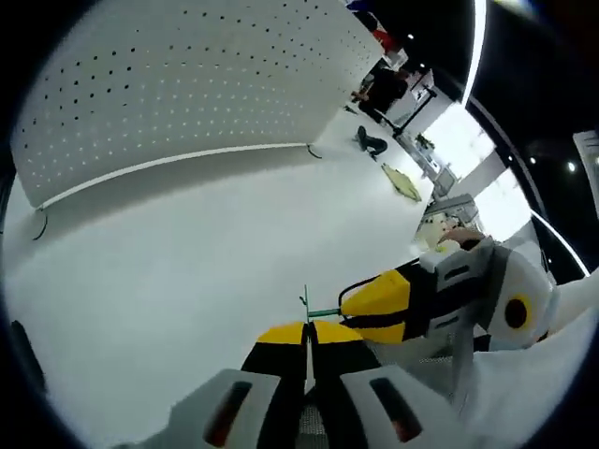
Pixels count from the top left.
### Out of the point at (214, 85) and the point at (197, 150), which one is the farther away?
the point at (197, 150)

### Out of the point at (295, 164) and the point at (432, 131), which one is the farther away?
the point at (432, 131)

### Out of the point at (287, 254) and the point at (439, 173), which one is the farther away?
the point at (439, 173)

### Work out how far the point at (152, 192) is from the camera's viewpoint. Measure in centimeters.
approx. 23.3 cm

